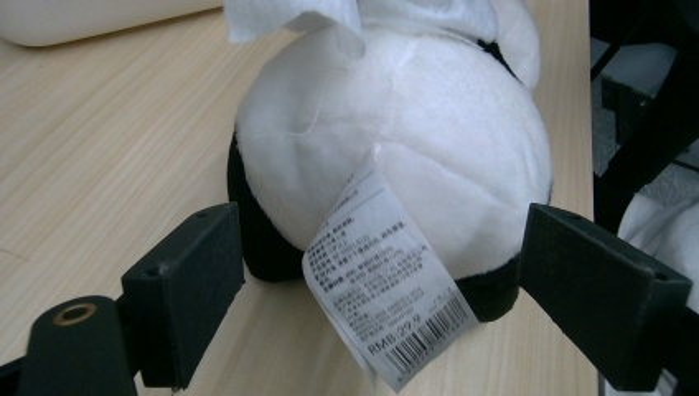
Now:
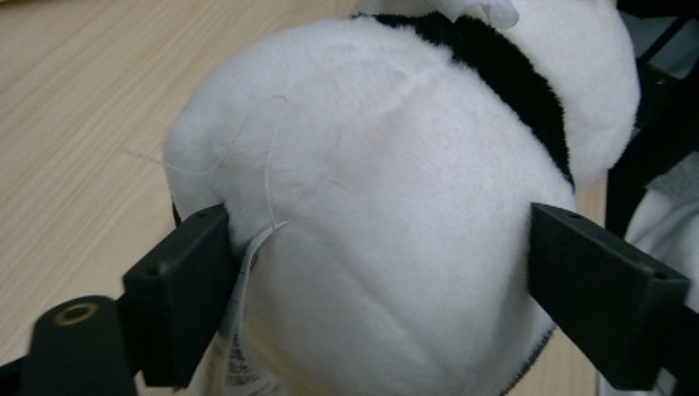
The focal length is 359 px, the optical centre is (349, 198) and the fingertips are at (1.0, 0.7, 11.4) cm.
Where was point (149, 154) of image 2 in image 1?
[194, 164]
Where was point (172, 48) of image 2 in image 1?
[208, 77]
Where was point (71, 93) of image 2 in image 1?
[125, 115]
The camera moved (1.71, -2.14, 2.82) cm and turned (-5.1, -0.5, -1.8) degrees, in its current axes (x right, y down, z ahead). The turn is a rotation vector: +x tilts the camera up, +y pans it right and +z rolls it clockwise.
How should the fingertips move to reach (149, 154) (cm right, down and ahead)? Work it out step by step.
In image 1: (194, 164)
Lens distortion: small
Without the rotation = (194, 164) rotated by (5.1, 0.5, 1.8) degrees = (197, 127)
Disparity in x = 197 - 149 = 48 px
Pixels from centre = 197 - 349 = -152 px
Depth = (focal length * move right - pixels from centre * move ahead) / disparity = (359 * 1.71 - (-152) * 2.82) / 48 = (613.89 - (-428.64)) / 48 = 1042.53 / 48 = 21.7 cm
Right of the camera = (x - centre x) * depth / focal length = (149 - 349) * 21.7 / 359 = -12.1 cm
Down from the camera = (y - centre y) * depth / focal length = (154 - 198) * 21.7 / 359 = -2.7 cm
Offset = (right, down, depth) - fingertips = (-12.1, -2.7, 21.7) - (1.0, 0.7, 11.4) = (-13.1, -3.4, 10.3) cm
Is that point where the fingertips would close? no
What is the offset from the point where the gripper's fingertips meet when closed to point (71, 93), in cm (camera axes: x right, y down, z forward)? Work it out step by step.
In image 1: (125, 115)
Lens distortion: small
Without the rotation = (125, 115) rotated by (5.1, 0.5, 1.8) degrees = (127, 74)
Disparity in x = 127 - 71 = 56 px
Pixels from centre = 127 - 349 = -222 px
Depth = (focal length * move right - pixels from centre * move ahead) / disparity = (359 * 1.71 - (-222) * 2.82) / 56 = (613.89 - (-626.04)) / 56 = 1239.93 / 56 = 22.1 cm
Right of the camera: about -17.3 cm
Down from the camera: about -6.5 cm
Offset = (right, down, depth) - fingertips = (-17.3, -6.5, 22.1) - (1.0, 0.7, 11.4) = (-18.3, -7.2, 10.7) cm
Is that point where the fingertips would close? no
